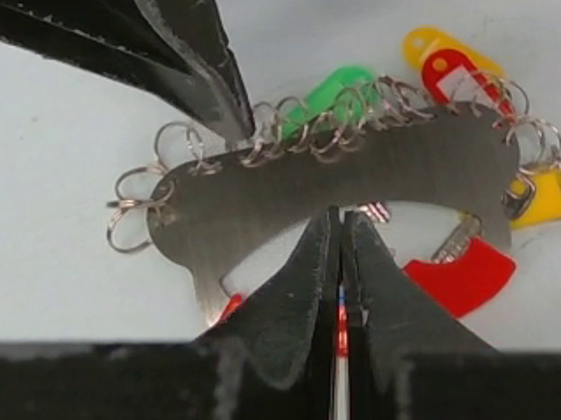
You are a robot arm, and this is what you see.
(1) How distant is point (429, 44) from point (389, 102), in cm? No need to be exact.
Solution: About 3 cm.
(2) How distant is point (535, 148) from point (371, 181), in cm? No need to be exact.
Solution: About 7 cm.
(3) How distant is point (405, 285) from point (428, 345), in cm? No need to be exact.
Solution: About 2 cm.
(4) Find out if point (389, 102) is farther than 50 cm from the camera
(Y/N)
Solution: N.
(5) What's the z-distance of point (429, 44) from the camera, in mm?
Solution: About 295 mm.
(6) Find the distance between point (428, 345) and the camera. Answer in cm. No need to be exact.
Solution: About 8 cm.
